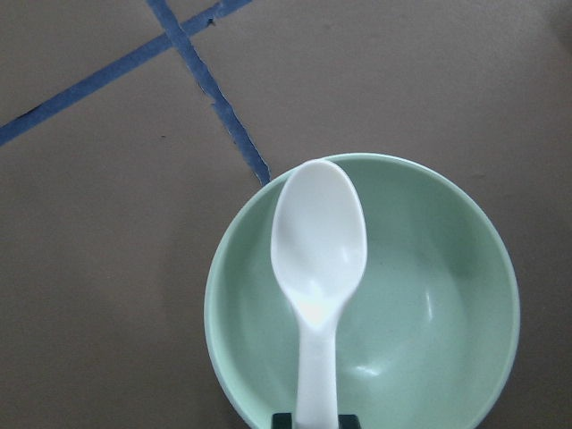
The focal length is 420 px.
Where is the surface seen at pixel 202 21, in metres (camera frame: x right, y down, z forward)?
(-0.049, -0.114, 0.243)

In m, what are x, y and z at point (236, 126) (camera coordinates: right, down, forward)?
(-0.029, -0.052, 0.237)

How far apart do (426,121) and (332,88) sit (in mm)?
58

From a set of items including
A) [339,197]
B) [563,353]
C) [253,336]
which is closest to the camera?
[339,197]

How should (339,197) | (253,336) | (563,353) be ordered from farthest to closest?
1. (563,353)
2. (253,336)
3. (339,197)

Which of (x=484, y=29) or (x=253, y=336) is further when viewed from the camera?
(x=484, y=29)

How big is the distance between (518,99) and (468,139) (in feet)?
0.130

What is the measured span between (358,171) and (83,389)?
185 millimetres

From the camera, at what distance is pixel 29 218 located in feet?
0.755

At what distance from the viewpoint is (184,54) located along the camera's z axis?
24.0cm

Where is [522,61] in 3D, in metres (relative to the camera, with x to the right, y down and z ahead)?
(0.140, -0.093, 0.246)

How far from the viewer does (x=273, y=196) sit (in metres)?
0.184

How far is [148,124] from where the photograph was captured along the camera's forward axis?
236 mm

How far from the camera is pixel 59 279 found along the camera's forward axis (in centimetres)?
22.8

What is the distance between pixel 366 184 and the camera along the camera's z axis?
19.8 centimetres

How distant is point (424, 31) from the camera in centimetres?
24.7

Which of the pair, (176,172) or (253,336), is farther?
(176,172)

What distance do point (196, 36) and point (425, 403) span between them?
0.760ft

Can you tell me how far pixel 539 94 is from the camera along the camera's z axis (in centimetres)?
24.5

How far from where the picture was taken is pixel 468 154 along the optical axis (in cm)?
24.0

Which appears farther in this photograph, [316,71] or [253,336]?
[316,71]

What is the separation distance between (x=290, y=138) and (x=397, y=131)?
62 mm

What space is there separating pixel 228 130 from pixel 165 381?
0.142 meters
